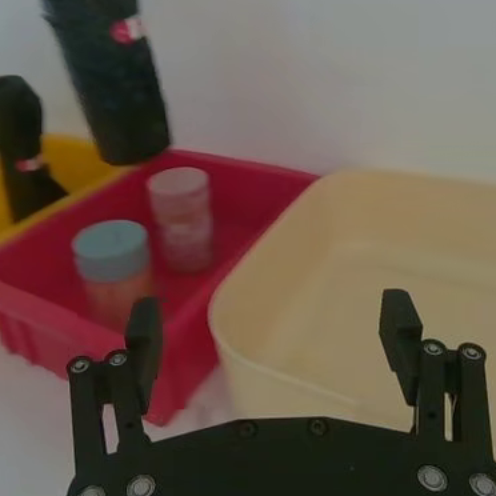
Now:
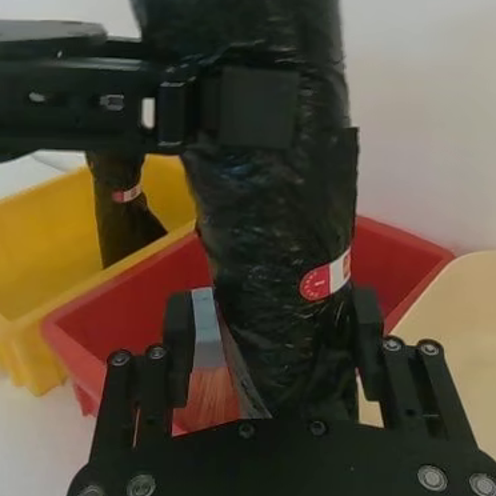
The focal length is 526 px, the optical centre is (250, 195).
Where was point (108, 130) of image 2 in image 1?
moved
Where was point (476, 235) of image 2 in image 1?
[337, 163]
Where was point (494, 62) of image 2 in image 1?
[327, 13]
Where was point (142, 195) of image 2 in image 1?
[44, 166]
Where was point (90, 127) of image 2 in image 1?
moved
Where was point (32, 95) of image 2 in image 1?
moved
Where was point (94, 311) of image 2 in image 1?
[8, 258]
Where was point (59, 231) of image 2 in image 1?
out of view
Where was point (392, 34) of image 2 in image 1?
out of view
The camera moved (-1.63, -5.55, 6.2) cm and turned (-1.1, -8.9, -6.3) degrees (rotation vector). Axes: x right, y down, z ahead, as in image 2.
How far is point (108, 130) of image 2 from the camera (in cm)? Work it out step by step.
In image 1: it moved, so can't triangulate
Depth by eye ~ 13.8 cm
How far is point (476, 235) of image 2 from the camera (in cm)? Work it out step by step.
In image 1: (337, 163)
Lens distortion: small
With the camera's turn undone = (337, 163) rotated by (1.1, 8.9, 6.3) degrees = (428, 166)
Parallax in y = 166 - 235 = -69 px
Pixels from centre = 166 - 195 = -29 px
Depth = (focal length * move down - pixels from centre * move ahead) / parallax = (526 * (-5.55) - (-29) * 6.2) / (-69) = (-2919.3 - (-179.8)) / (-69) = -2739.5 / (-69) = 39.7 cm
